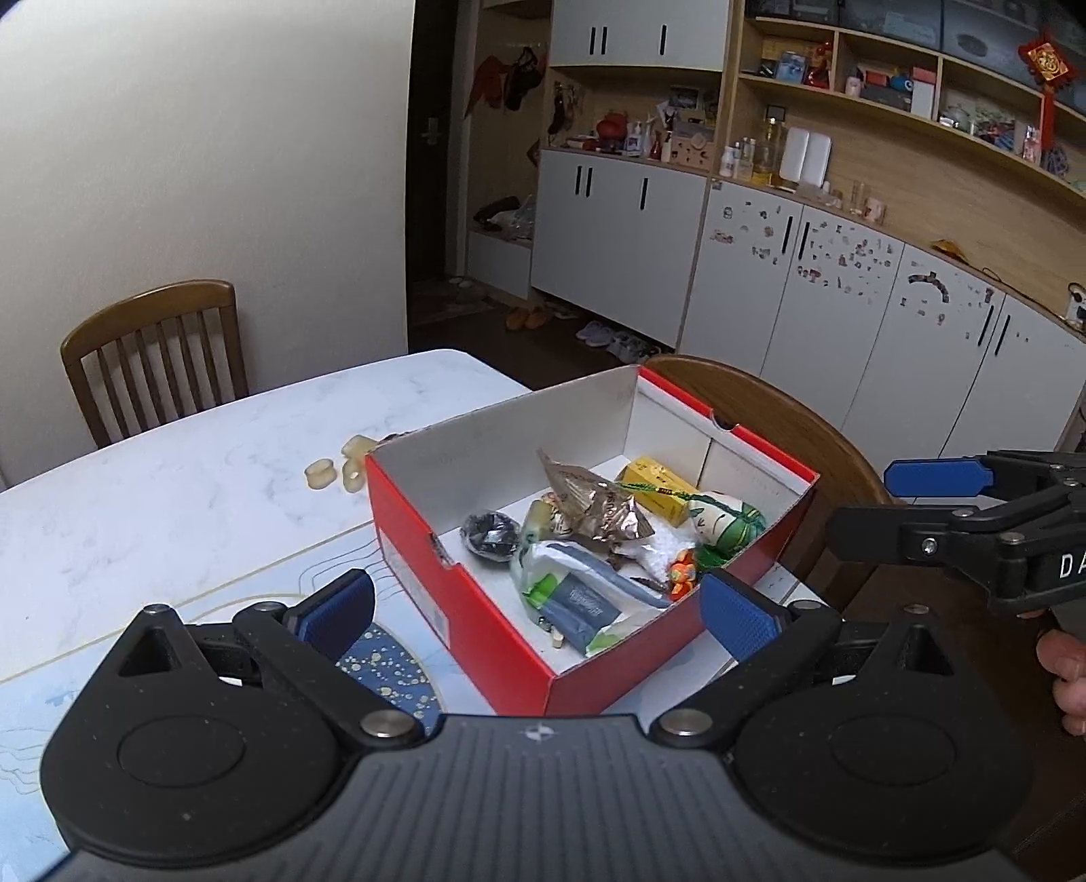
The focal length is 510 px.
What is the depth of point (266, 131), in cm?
89.5
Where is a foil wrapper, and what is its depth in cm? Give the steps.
Location: (597, 509)
Edges: (551, 486), (650, 535)
Size in the image = sqrt((650 - 551)**2 + (535 - 486)**2) = 110 px
Actual size ~ 8.9 cm
Distance from the camera = focal length * actual size / size in the image = 510 * 8.9 / 110 = 41.3 cm
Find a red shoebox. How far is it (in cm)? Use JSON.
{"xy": [450, 469], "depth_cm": 40.2}
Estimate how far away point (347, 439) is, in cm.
53.6
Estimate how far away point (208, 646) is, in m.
0.080
